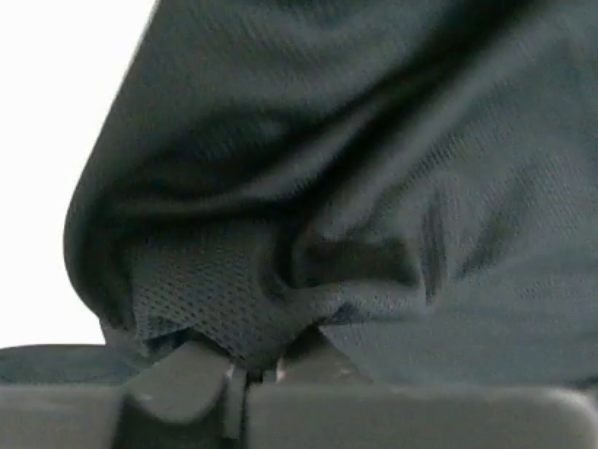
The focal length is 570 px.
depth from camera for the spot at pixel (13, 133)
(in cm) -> Roughly 12.2 cm.
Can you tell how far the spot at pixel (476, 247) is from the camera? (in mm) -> Looks like 165 mm.
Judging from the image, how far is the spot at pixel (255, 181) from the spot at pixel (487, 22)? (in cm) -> It's about 6.7 cm.
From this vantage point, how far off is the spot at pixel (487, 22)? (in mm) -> It's 136 mm away.
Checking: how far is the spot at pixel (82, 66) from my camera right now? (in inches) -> Around 4.5 in.
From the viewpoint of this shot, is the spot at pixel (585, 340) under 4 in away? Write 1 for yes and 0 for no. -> 0
